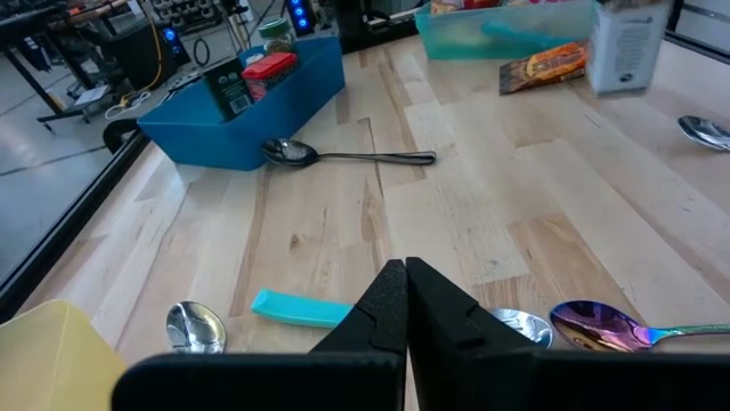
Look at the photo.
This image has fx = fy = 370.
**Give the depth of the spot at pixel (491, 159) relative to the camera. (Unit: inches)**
13.7 inches

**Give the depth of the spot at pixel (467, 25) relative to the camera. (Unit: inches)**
20.3 inches

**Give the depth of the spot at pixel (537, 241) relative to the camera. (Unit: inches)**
10.1 inches

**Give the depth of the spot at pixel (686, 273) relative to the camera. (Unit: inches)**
8.5 inches

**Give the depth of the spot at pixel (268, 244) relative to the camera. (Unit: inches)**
13.0 inches

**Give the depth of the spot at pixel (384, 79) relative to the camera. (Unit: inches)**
22.2 inches

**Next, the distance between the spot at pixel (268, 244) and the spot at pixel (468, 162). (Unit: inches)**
7.9 inches

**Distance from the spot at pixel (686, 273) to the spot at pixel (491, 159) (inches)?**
6.8 inches

